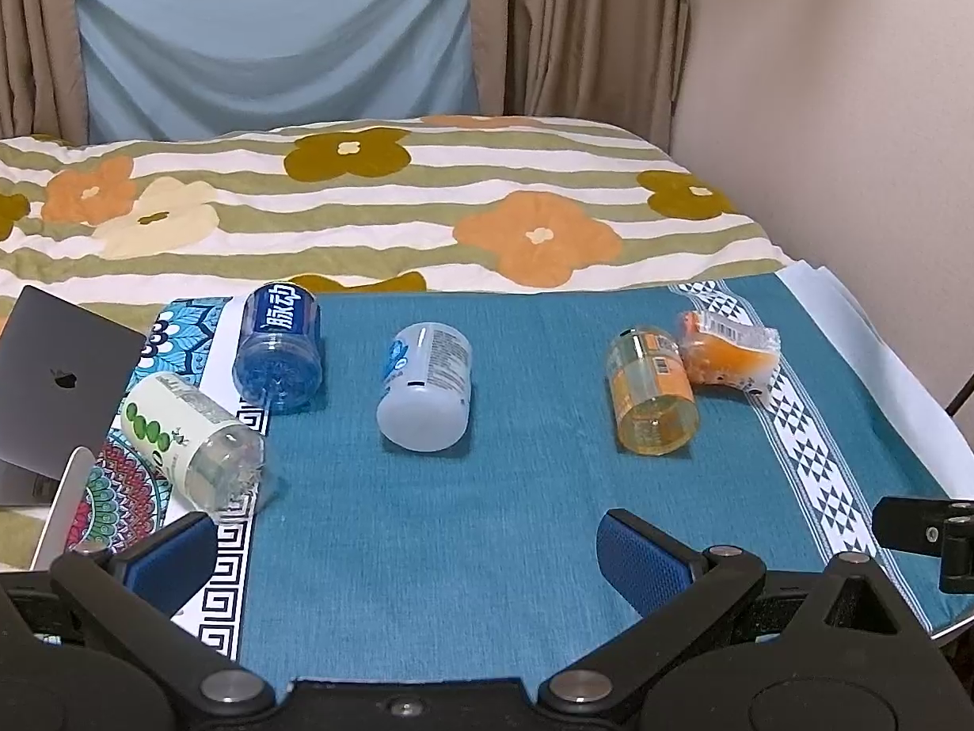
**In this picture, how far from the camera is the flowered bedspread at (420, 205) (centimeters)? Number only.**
102.4

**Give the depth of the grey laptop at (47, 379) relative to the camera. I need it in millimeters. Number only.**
637

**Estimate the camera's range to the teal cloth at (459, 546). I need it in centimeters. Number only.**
35.6

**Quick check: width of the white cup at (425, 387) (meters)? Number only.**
0.057

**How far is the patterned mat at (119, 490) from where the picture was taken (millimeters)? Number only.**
380

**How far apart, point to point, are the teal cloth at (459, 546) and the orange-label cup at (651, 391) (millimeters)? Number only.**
161

